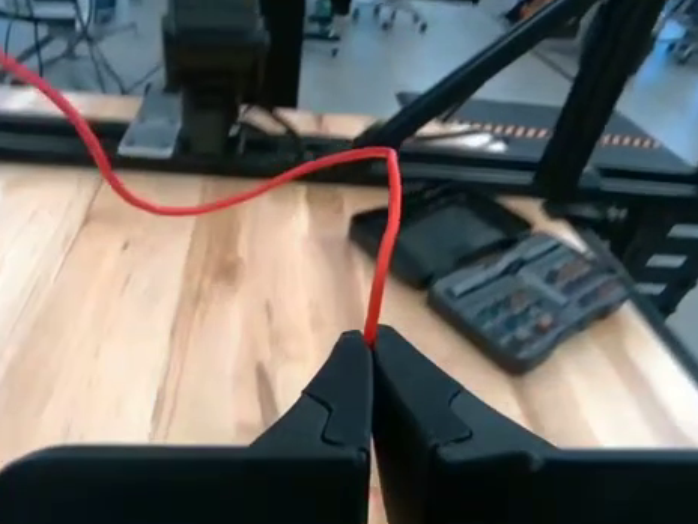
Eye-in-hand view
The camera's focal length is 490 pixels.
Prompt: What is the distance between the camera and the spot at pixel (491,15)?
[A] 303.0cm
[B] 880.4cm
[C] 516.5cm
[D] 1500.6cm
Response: C

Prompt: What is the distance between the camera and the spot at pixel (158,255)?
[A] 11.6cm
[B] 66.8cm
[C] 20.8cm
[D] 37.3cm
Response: D

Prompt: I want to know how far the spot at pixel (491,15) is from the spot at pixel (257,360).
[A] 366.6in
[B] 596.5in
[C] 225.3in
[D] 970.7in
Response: C

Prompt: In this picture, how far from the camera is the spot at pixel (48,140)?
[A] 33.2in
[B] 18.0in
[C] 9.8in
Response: B

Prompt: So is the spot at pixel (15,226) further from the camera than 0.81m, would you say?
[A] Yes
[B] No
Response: B

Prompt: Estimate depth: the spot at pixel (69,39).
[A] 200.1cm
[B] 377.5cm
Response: A

